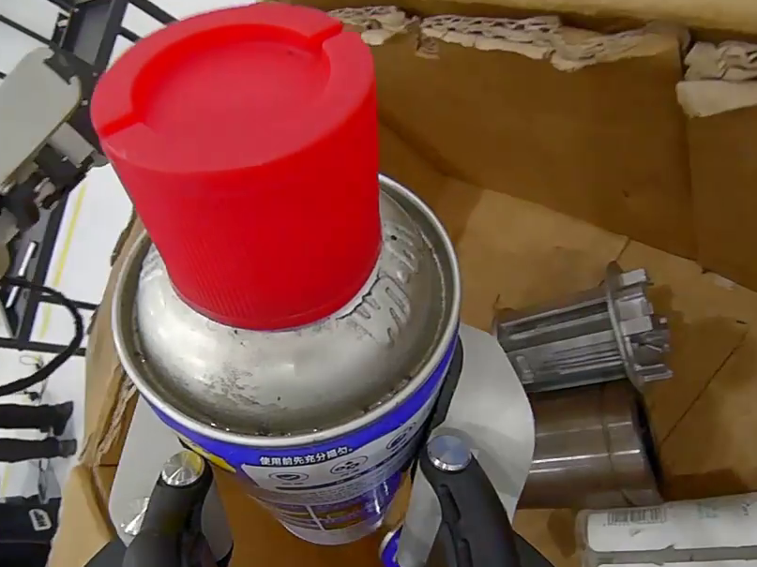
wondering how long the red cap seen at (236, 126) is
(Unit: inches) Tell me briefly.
Measured end to end, the red cap seen at (236, 126) is approximately 1.7 in.
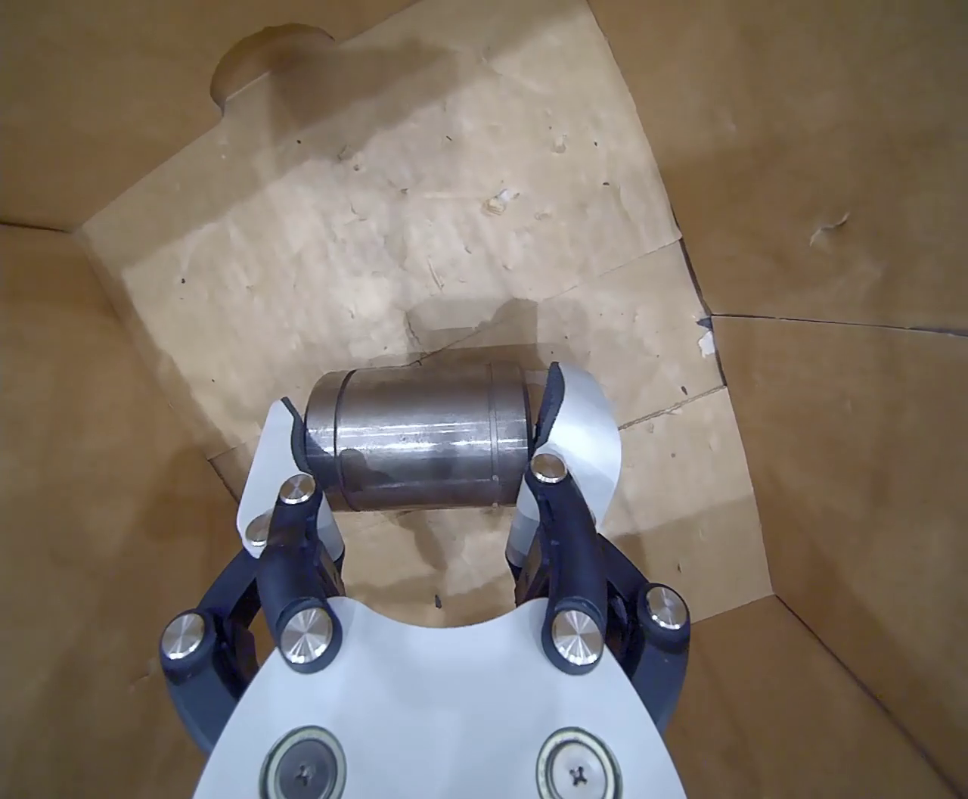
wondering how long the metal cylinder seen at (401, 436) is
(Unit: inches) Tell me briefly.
Measured end to end, the metal cylinder seen at (401, 436) is approximately 2.6 in.
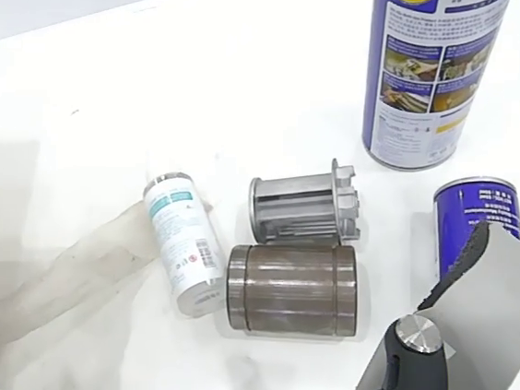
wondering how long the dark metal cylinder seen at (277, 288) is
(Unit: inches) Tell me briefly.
Measured end to end, the dark metal cylinder seen at (277, 288) is approximately 2.8 in.
